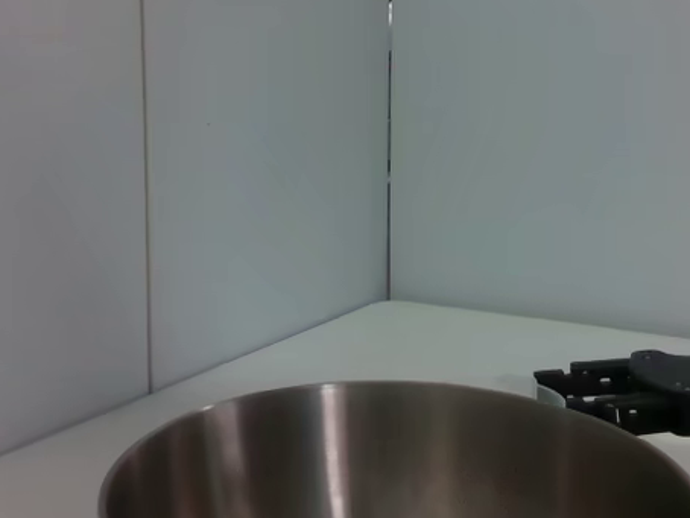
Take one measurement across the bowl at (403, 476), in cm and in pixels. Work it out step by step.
True span ≈ 21.9 cm
Opposite edges: (110, 470), (683, 470)
Span in pixels = 683 − 110 = 573 px
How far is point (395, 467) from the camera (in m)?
0.441
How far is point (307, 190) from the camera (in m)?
0.894
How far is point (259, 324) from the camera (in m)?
0.832
